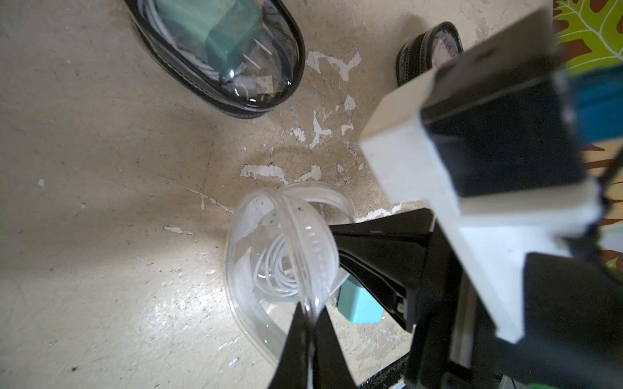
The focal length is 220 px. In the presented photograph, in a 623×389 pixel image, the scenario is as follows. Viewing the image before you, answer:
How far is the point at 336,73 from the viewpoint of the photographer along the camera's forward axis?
20.4 centimetres

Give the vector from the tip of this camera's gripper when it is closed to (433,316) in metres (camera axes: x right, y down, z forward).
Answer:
(0.055, 0.002, 0.002)

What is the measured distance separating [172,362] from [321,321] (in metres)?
0.140

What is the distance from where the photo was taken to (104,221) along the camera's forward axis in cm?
13.1

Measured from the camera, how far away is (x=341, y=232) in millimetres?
148

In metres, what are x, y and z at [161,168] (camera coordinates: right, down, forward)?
(-0.097, -0.015, 0.143)

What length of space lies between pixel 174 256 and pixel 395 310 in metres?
0.148

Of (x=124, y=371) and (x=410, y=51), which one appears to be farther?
(x=410, y=51)

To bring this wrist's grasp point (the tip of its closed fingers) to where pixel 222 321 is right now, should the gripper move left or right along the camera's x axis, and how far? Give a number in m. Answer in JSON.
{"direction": "left", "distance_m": 0.066}

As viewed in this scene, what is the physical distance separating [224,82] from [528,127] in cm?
14.3

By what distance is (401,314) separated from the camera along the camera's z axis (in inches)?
5.08

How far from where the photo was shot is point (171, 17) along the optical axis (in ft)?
0.390

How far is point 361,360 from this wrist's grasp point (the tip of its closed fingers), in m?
0.197

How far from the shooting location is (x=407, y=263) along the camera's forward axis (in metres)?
0.108

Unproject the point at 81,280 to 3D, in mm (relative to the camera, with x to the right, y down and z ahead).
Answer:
(-133, 48, 127)

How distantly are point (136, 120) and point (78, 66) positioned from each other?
3.5 centimetres

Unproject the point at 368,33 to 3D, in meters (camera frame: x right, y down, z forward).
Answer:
(0.059, -0.150, 0.219)

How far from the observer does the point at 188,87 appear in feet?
0.457

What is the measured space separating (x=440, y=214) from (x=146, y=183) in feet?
0.530

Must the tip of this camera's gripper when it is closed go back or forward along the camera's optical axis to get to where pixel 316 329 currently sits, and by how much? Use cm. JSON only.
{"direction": "back", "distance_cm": 1.9}

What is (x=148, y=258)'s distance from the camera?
0.142 meters

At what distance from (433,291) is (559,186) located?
66 millimetres

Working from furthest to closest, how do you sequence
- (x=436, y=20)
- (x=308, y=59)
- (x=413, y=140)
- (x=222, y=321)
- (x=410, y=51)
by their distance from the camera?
(x=436, y=20) → (x=410, y=51) → (x=308, y=59) → (x=222, y=321) → (x=413, y=140)

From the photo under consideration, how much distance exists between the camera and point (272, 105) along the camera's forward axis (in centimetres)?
14.1

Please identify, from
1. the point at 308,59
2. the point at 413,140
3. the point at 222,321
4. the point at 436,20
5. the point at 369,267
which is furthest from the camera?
the point at 436,20

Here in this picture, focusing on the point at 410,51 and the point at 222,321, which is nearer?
the point at 222,321

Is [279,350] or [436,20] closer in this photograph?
[279,350]
